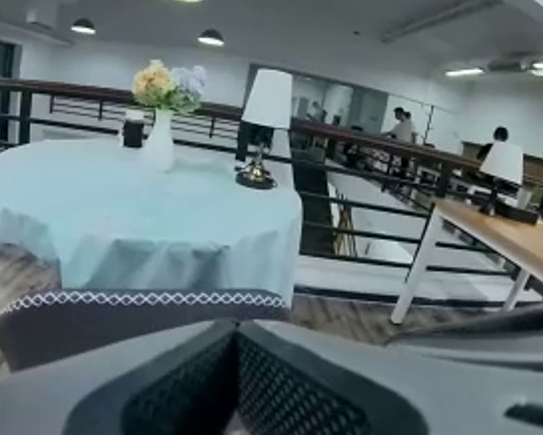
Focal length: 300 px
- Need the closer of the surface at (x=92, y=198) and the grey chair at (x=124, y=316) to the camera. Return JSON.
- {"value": "grey chair at (x=124, y=316)"}
